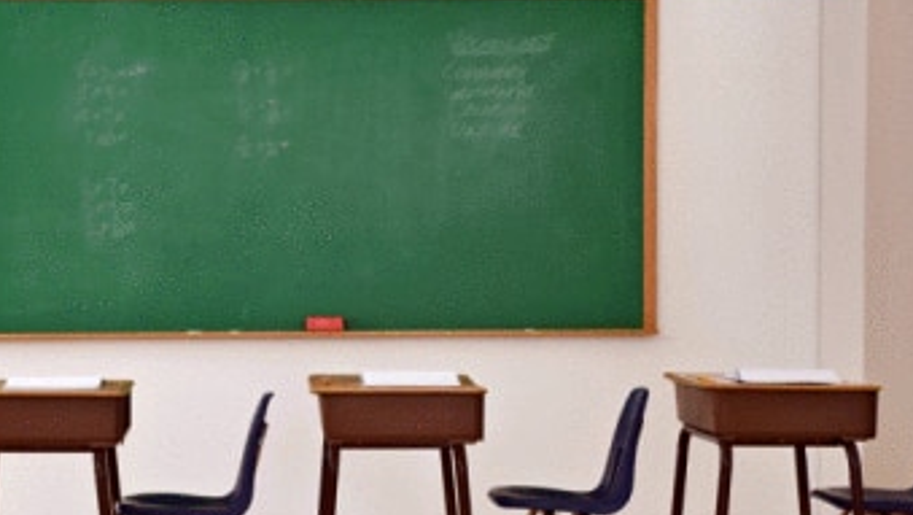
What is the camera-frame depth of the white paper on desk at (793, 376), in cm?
605.9
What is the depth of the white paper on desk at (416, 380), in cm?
608.6
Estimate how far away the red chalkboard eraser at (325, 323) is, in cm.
788.7
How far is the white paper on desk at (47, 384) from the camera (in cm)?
598.0
